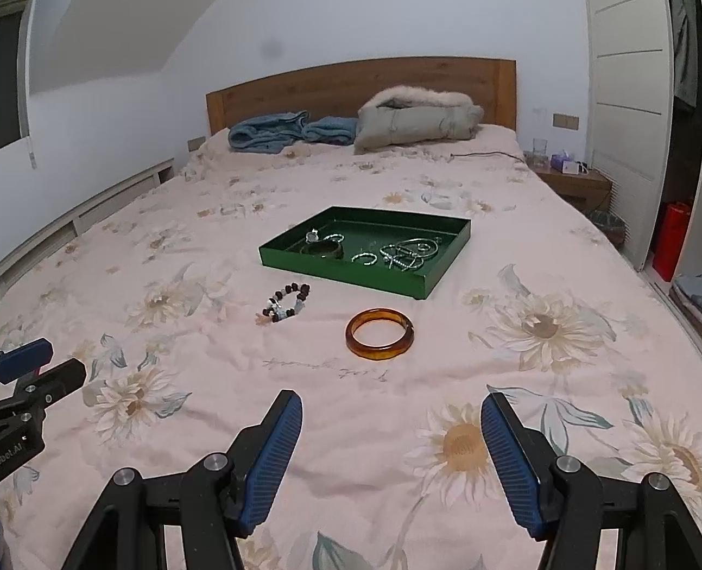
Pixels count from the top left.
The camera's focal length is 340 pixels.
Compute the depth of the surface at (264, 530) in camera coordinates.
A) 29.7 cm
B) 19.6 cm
B) 19.6 cm
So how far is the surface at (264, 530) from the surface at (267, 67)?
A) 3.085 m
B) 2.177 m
B) 2.177 m
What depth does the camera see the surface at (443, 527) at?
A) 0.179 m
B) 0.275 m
A) 0.179 m
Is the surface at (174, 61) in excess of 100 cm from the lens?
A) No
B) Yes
B) Yes
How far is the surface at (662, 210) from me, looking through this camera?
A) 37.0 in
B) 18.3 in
A) 37.0 in
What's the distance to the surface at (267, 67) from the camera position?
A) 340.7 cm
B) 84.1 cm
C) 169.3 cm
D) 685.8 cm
C) 169.3 cm
